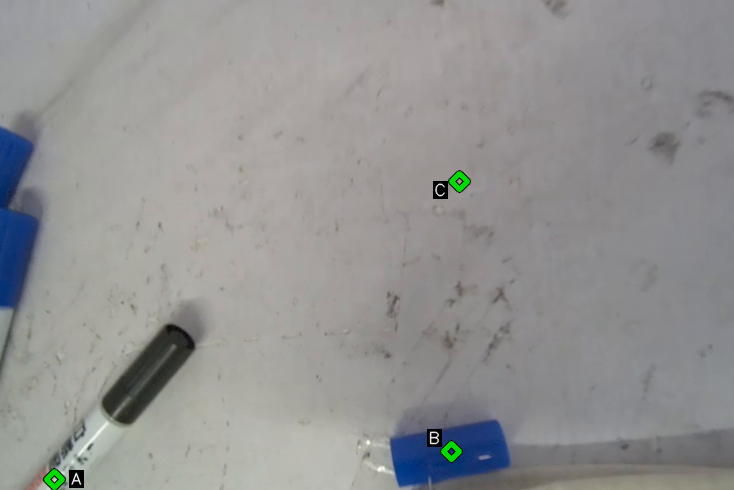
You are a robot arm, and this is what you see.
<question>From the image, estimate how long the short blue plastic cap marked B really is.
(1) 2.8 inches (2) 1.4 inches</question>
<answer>(2)</answer>
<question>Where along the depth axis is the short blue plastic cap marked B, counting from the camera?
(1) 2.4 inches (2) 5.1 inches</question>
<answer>(2)</answer>
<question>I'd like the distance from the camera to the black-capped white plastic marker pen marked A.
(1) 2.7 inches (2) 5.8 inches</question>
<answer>(2)</answer>
